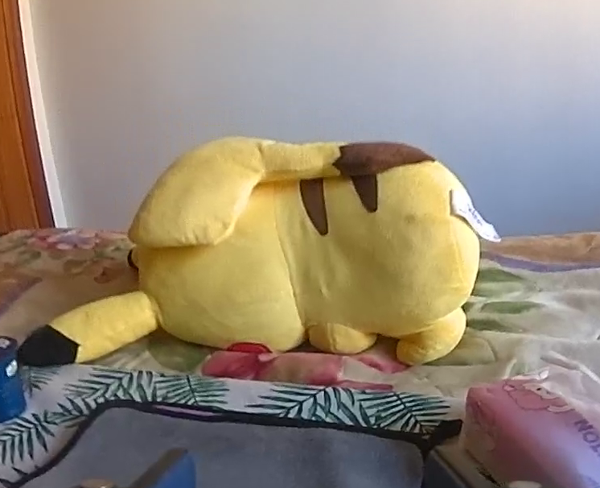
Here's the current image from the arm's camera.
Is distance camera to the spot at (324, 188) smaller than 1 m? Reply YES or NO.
YES
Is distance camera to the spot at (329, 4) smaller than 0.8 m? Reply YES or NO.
NO
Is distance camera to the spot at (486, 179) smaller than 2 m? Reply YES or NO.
YES
